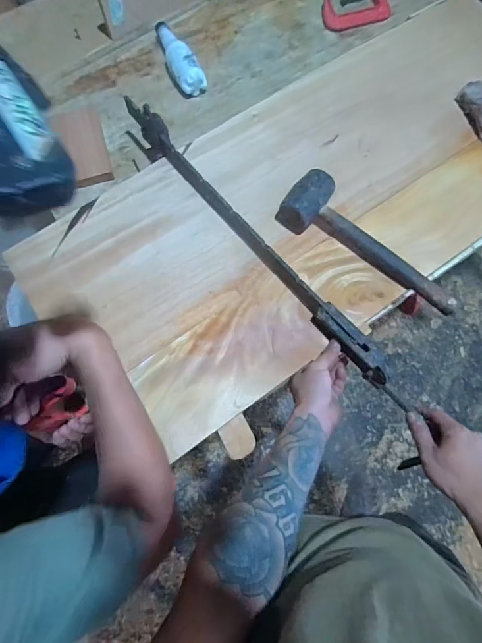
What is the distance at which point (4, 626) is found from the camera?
249 mm

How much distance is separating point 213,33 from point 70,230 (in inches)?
23.33

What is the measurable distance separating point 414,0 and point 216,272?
2.767 feet

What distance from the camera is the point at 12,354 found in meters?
0.377

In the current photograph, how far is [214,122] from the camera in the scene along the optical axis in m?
0.790

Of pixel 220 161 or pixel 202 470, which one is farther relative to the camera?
pixel 202 470

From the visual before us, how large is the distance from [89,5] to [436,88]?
78.6 centimetres

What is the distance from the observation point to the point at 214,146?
67.6 centimetres

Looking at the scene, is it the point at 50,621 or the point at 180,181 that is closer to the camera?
the point at 50,621

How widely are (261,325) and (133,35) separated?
0.758 meters

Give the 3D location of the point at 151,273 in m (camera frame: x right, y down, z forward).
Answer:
(-0.151, -0.081, 0.628)

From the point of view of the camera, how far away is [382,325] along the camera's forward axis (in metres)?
1.462

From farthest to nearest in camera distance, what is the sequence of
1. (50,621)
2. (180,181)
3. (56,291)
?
(180,181)
(56,291)
(50,621)

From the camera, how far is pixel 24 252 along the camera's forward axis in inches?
24.49

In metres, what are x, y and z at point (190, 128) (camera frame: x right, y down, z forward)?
(-0.107, -0.411, 0.790)

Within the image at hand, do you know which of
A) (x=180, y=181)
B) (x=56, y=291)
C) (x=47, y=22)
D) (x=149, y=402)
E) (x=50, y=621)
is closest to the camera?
(x=50, y=621)

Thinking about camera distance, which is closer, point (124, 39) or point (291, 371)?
point (291, 371)

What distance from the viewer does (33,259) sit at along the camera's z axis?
2.031 feet

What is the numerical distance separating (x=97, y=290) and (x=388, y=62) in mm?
735

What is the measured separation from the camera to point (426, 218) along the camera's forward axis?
664 millimetres

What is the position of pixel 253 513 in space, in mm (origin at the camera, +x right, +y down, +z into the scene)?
(14, 216, 417)

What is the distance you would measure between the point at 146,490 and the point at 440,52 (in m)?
0.981

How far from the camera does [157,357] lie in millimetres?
577
